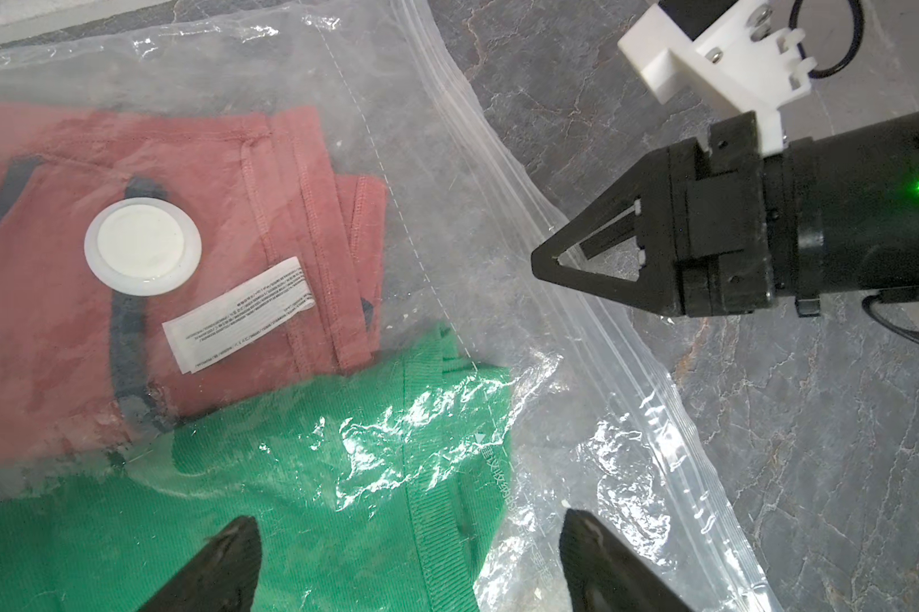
How far does the hand need to go straight ahead to be even with the green garment seen at column 281, row 500? A rough figure will do.
8 centimetres
To center the red garment seen at column 16, row 305 on the gripper's axis, what sideways and vertical motion is required? A rough figure will do.
22 centimetres to the left, 0 centimetres up
How much reach is still needed along the approach axis to get level with the red garment seen at column 16, row 305? A rough figure will do.
13 centimetres
Based on this wrist cam shot, is the green garment seen at column 281, row 500 left of where the TCP is now? Yes or no?
Yes
